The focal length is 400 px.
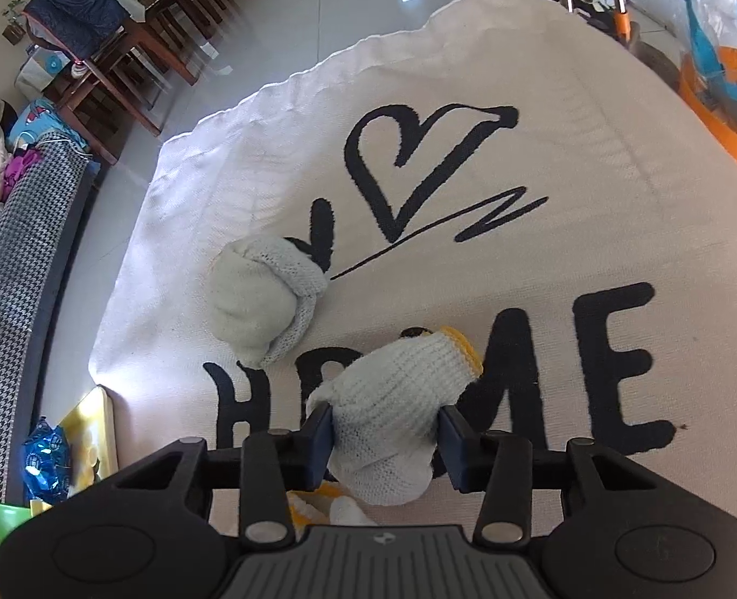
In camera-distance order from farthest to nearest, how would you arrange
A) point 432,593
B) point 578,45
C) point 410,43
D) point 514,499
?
1. point 410,43
2. point 578,45
3. point 514,499
4. point 432,593

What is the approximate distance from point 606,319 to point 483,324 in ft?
0.198

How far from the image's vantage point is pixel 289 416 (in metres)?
0.223

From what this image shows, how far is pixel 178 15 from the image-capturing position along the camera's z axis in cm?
199.1

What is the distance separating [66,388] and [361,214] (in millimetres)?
1107

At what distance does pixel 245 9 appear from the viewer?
1.794 meters

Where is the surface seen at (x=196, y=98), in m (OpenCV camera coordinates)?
(-0.657, -0.771, 1.301)

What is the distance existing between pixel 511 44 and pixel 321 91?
162 mm

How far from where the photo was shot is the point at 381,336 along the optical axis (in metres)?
0.199

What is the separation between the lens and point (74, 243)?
127.1 cm

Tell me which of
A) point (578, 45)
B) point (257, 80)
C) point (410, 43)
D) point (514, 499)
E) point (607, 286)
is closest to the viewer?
point (514, 499)

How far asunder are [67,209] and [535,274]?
5.344ft

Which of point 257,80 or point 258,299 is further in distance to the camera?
point 257,80

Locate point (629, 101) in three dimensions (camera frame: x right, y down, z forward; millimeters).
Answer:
(161, -127, 191)

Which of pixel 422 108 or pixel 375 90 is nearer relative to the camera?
pixel 422 108

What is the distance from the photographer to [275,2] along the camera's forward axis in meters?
1.604

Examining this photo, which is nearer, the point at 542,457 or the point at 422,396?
the point at 542,457

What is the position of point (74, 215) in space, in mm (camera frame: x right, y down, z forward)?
(-1133, -338, 1224)

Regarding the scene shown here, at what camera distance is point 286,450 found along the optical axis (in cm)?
9.4

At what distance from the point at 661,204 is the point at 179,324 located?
0.965 ft

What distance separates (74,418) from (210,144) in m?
0.310

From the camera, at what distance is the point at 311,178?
0.868ft

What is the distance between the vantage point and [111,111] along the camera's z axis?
1.798 metres
